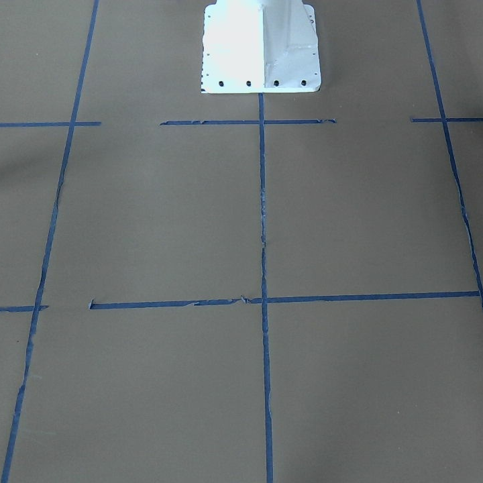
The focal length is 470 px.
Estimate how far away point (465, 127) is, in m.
1.016
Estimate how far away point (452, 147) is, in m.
1.000
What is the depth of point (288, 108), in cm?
101.6
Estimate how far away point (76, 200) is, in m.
0.900
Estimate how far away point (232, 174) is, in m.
0.942
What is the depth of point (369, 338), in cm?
81.5
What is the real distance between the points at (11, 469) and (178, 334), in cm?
31.2
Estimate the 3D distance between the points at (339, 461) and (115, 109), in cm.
82.3
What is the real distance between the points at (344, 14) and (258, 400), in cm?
92.0
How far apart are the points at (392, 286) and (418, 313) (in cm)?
6.8
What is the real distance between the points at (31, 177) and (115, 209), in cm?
18.9
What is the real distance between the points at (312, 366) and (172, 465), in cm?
26.6
